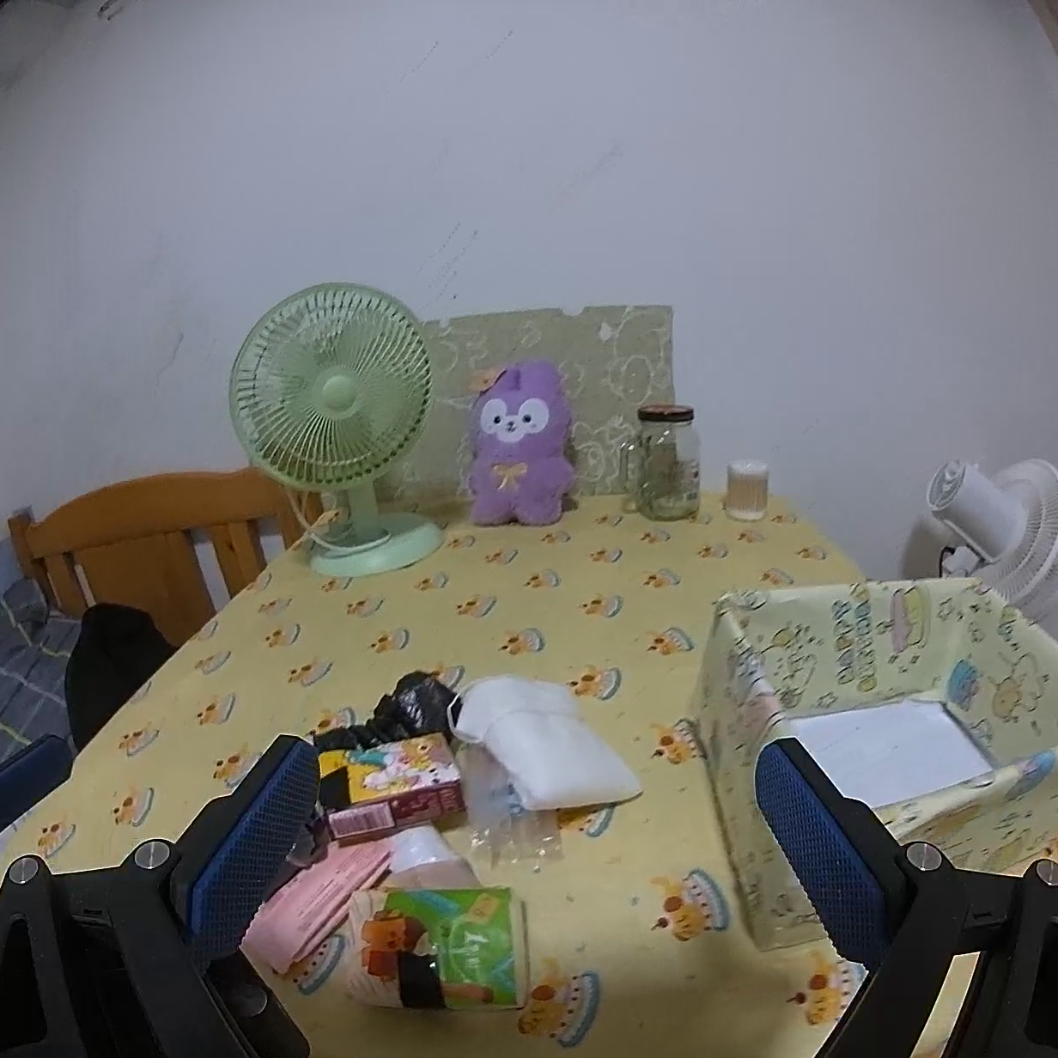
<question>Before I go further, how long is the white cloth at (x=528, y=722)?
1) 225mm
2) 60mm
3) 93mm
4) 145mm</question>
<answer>3)</answer>
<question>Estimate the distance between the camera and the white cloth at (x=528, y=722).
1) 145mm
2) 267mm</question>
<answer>2)</answer>
